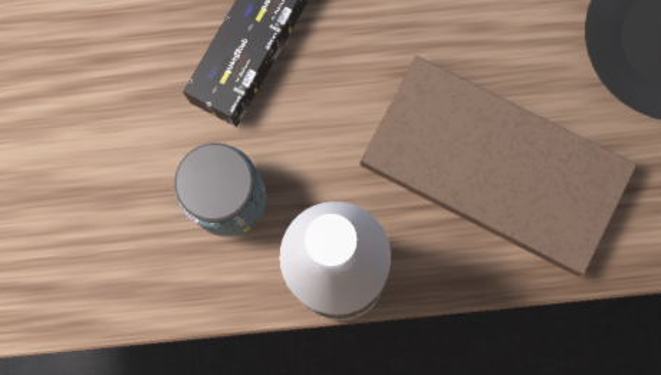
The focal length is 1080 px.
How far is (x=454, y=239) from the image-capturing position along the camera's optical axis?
0.925 meters

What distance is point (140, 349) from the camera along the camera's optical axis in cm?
171.2

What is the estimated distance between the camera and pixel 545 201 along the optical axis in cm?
90.1

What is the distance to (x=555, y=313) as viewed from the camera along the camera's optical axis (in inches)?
67.05

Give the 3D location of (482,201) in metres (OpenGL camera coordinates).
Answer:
(0.126, -0.012, -0.903)

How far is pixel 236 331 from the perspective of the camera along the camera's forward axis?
3.014 ft

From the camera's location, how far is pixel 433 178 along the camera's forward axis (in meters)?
0.906

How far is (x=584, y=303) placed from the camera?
1704mm

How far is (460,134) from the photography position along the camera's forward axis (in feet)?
2.990

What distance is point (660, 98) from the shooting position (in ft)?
3.043
